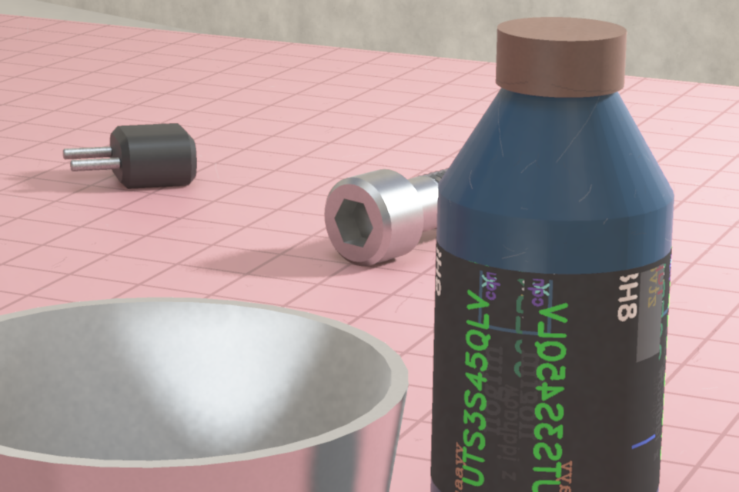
The range from the camera to the bolt seen at (x=380, y=214) is 0.773 m.
With the bottle seen at (x=552, y=277) set to zero depth, the spot at (x=94, y=264) sits at 0.264 m.
The image puts the charger seen at (x=142, y=156) at a depth of 0.873 m.
The distance from the camera to the spot at (x=72, y=361) minus the distance to the spot at (x=215, y=464) comes out to 0.078 m.
The depth of the spot at (x=575, y=121) is 0.523 m.
